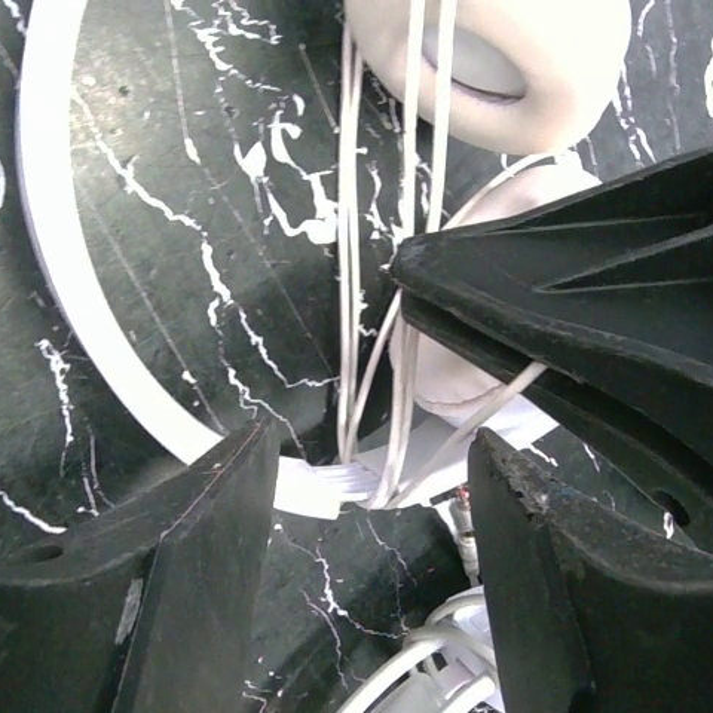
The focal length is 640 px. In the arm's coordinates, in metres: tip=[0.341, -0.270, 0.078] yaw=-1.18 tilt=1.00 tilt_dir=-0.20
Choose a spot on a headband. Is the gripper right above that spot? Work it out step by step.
Headband: pixel (79, 297)
Going straight down, the gripper lands at: (240, 405)
Offset right in the picture: about -0.049 m
Offset up in the picture: about 0.032 m
Picture right, in the arm's axes = (cos(yaw), sin(yaw)) = (cos(-1.18), sin(-1.18)) = (0.381, -0.925)
Picture up, in the arm's axes = (-sin(yaw), cos(yaw)) = (0.925, 0.381)
Move = offset right * picture right + offset up * picture up = -0.049 * (0.381, -0.925) + 0.032 * (0.925, 0.381) = (0.011, 0.058) m
New position = tip + move = (0.341, -0.270) + (0.011, 0.058) = (0.352, -0.212) m
Distance to move = sqrt(0.011^2 + 0.058^2) = 0.059 m
Lined up (within 0.02 m)? 0.059 >= 0.02, so no
